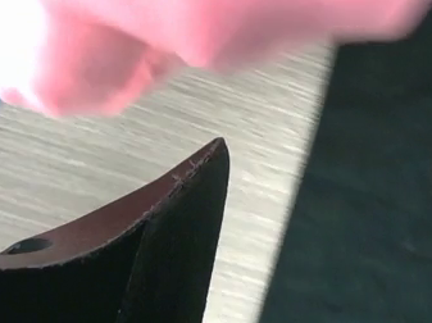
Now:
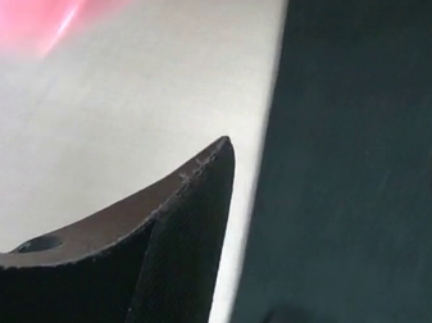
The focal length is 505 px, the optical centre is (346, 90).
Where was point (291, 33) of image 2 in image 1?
[329, 109]
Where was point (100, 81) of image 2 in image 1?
[142, 142]
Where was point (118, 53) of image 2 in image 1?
[162, 117]
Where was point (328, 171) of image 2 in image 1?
[354, 237]
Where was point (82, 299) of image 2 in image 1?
on the gripper
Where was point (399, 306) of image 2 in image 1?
out of view
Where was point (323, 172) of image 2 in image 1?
[349, 238]
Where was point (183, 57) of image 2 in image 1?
[224, 124]
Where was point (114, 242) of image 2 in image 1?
on the gripper
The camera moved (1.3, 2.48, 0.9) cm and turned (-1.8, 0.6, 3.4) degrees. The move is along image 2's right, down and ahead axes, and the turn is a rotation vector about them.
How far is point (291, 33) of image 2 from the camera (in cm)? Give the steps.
Same point in image 1: (329, 109)
Lens distortion: small
With the camera's turn undone = (329, 109) rotated by (1.8, -0.6, -3.4) degrees = (324, 94)
Shift in y = 94 - 33 = 61 px
Pixels from centre = 94 - 90 = 4 px
Depth = (focal length * move down - pixels from centre * move ahead) / shift = (505 * 2.48 - 4 * 0.9) / 61 = (1252.4 - 3.6) / 61 = 1248.8 / 61 = 20.5 cm
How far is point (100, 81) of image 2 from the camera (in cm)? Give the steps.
Same point in image 1: (142, 142)
Lens distortion: small
With the camera's turn undone = (142, 142) rotated by (1.8, -0.6, -3.4) degrees = (139, 138)
Shift in y = 138 - 81 = 57 px
Pixels from centre = 138 - 90 = 48 px
Depth = (focal length * move down - pixels from centre * move ahead) / shift = (505 * 2.48 - 48 * 0.9) / 57 = (1252.4 - 43.2) / 57 = 1209.2 / 57 = 21.2 cm
